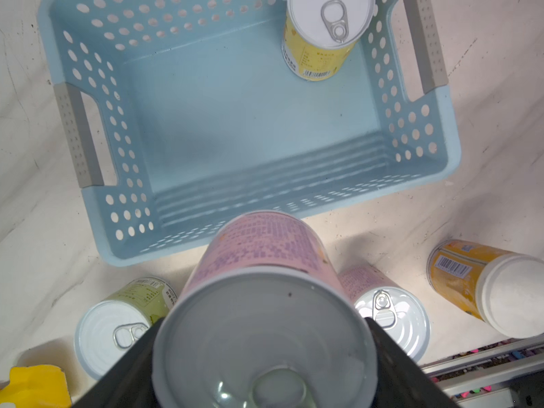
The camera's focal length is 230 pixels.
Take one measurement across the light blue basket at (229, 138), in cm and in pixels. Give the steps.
True size ≈ 29.8 cm
Edges: (67, 137), (438, 43)
Size in pixels = √((438 - 67)² + (137 - 43)²) = 383 px
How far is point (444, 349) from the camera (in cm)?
26.7
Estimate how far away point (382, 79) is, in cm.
23.2
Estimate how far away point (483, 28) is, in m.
0.255
